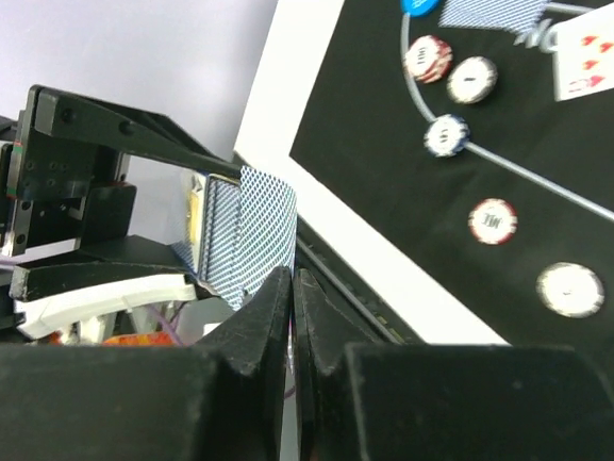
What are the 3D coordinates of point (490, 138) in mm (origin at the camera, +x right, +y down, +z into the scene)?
(164, -82, 376)

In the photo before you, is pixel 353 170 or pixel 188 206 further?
pixel 353 170

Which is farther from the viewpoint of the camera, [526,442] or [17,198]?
[17,198]

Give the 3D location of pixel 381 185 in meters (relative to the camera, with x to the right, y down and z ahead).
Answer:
(0.085, -0.051, 0.479)

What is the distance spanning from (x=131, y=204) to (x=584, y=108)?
348 mm

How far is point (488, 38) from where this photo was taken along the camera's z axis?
0.378 m

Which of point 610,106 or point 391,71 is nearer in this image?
point 610,106

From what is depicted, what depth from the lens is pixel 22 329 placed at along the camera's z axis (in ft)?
1.510

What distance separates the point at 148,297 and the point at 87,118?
0.431 ft

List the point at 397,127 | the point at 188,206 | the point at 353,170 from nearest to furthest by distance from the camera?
the point at 188,206, the point at 397,127, the point at 353,170

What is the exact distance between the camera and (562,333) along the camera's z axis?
0.325m

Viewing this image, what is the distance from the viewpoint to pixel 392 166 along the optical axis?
46.6 cm

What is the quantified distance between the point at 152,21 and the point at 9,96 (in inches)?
9.16

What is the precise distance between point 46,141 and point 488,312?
0.359 m

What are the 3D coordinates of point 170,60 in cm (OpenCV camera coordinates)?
(-22.2, -27.7, 66.9)

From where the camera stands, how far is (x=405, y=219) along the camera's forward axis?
1.474 feet

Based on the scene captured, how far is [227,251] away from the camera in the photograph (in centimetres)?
22.5

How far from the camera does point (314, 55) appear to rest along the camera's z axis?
1.914ft

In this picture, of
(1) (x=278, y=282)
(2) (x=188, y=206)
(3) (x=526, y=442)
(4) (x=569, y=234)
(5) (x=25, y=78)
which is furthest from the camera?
(5) (x=25, y=78)

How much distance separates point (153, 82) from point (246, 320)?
26.75 inches

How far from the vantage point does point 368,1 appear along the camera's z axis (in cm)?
50.1

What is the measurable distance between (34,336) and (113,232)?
0.281 metres

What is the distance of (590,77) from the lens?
1.029 ft
